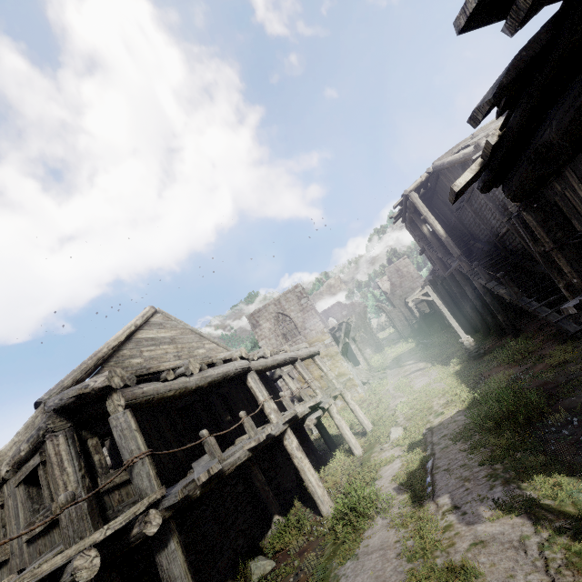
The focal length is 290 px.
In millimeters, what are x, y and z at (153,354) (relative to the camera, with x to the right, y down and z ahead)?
(-4934, 2264, 10422)

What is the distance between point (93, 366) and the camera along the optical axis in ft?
27.6

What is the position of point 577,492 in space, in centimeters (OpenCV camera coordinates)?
(417, 293, 423)

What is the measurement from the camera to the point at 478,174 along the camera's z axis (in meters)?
4.76

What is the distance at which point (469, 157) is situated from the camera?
14.2m

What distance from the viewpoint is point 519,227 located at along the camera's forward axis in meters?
9.40

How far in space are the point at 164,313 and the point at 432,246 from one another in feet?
60.7

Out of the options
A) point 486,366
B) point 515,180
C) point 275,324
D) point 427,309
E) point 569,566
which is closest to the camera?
point 569,566

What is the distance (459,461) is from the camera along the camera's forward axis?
6723 millimetres

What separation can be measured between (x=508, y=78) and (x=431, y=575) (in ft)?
19.9

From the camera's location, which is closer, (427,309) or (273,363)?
(273,363)

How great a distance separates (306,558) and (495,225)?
56.4ft

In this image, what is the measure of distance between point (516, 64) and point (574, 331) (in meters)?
11.8

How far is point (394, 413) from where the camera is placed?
1434cm

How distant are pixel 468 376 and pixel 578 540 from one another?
37.6 feet

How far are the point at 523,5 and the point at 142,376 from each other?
8.35 m

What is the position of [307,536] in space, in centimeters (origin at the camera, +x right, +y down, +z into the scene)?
(46, 663, 787)

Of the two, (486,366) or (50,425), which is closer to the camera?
(50,425)

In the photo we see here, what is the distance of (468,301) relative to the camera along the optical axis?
68.0ft

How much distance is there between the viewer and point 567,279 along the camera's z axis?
8.77 m

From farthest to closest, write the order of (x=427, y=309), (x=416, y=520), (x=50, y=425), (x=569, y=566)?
(x=427, y=309), (x=50, y=425), (x=416, y=520), (x=569, y=566)

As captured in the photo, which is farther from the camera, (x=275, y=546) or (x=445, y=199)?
(x=445, y=199)

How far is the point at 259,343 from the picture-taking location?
2691 cm
